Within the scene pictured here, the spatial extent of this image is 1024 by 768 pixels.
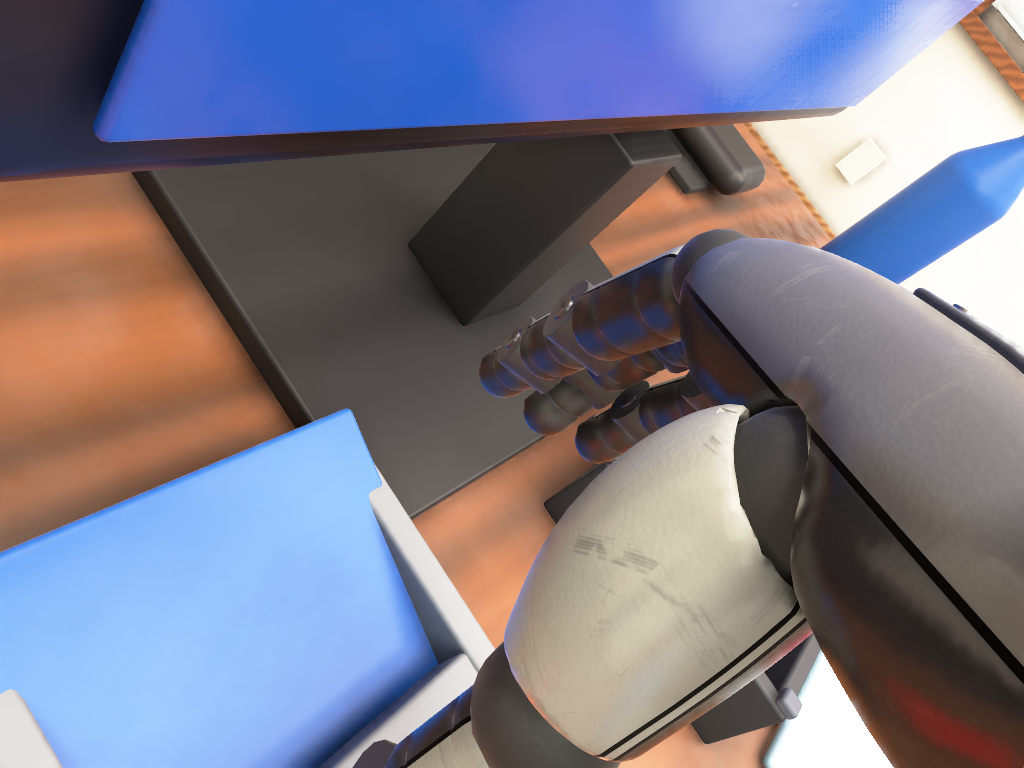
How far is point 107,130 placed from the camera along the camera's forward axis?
4.89 inches

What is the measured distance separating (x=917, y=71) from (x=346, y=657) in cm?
325.7

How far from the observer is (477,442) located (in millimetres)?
356

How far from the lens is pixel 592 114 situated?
24.3cm

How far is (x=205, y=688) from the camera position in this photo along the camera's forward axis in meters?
0.222

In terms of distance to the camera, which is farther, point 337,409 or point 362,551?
point 337,409

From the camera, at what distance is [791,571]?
0.071 meters

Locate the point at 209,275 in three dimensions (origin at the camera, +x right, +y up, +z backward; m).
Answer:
(-0.118, 0.042, -0.316)

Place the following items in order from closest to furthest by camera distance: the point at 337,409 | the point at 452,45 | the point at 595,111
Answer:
the point at 452,45
the point at 595,111
the point at 337,409

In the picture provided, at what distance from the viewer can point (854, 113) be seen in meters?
3.042

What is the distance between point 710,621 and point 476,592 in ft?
0.862

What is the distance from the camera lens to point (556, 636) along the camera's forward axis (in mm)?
83

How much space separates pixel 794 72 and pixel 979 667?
0.340 m

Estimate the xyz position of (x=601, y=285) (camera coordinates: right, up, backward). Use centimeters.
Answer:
(1.6, 1.7, -14.3)

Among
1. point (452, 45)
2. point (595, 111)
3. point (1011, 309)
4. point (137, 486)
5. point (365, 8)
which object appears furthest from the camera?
point (1011, 309)

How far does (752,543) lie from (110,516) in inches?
7.62

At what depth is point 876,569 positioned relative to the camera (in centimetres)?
6.1

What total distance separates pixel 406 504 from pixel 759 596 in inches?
9.82

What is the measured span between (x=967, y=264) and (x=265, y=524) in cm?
326.6

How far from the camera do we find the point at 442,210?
1.233 ft

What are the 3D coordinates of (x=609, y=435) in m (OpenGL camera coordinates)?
(0.022, -0.012, -0.185)

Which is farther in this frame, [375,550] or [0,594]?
[375,550]

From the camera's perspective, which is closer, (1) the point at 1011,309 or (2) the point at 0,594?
(2) the point at 0,594
